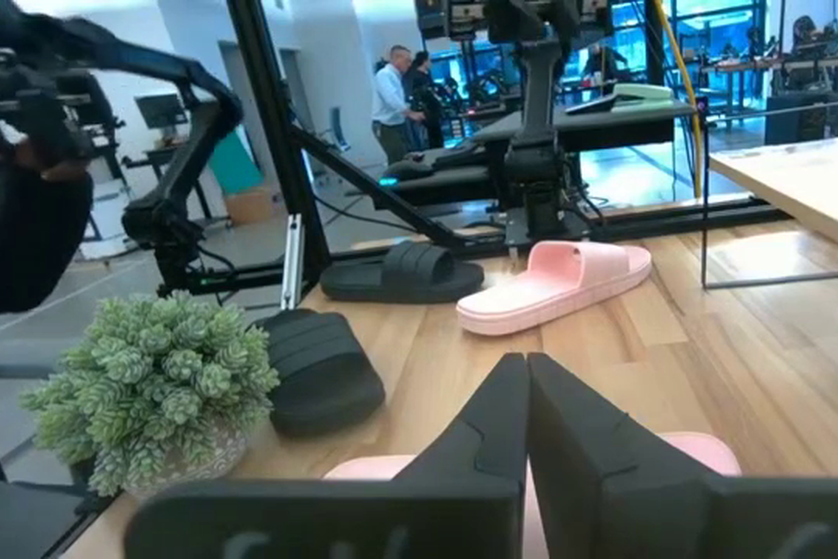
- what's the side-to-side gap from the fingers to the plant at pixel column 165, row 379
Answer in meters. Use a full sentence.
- The arm's lateral step to align the jaws with the plant at pixel column 165, row 379 is 0.215 m to the left.
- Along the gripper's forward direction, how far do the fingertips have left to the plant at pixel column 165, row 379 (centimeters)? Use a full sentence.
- In the pointing direction, the distance still to close between the jaws and the plant at pixel column 165, row 379 is 18.2 cm.
